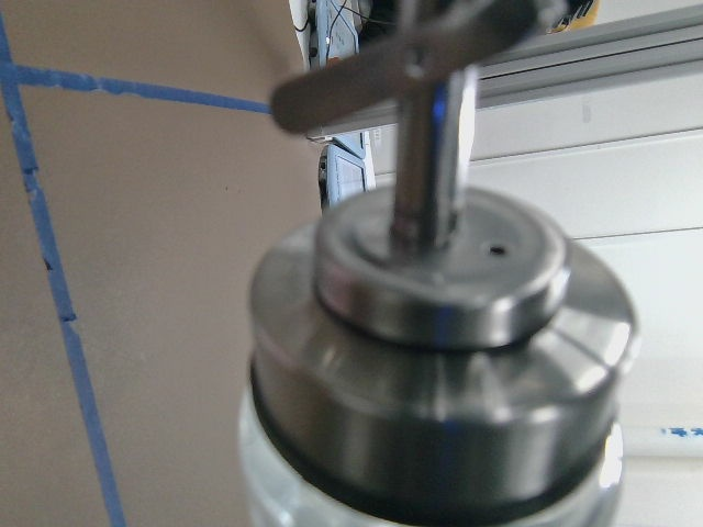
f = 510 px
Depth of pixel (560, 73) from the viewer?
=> 507mm, roughly.
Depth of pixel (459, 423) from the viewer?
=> 128mm, roughly.
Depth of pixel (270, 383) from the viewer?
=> 147mm, roughly.
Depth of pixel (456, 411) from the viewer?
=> 129mm, roughly.
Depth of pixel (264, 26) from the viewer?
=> 530mm, roughly.
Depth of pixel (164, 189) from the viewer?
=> 356mm, roughly.
